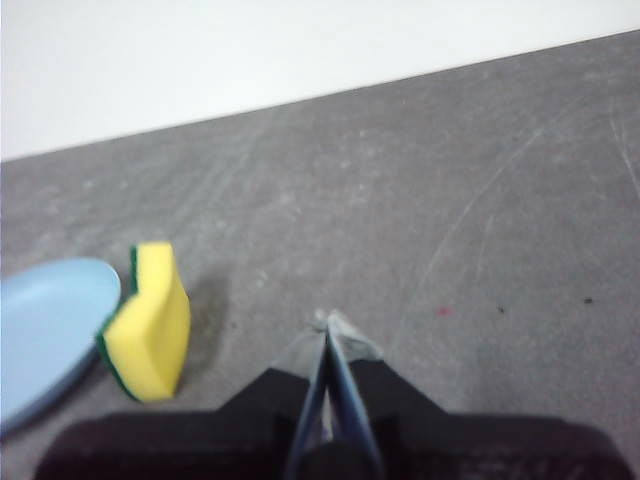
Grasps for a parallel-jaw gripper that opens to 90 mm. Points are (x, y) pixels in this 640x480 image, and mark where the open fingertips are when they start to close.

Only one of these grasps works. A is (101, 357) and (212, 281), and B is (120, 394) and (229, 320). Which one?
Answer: A

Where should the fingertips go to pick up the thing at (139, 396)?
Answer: [[98, 357], [193, 341]]

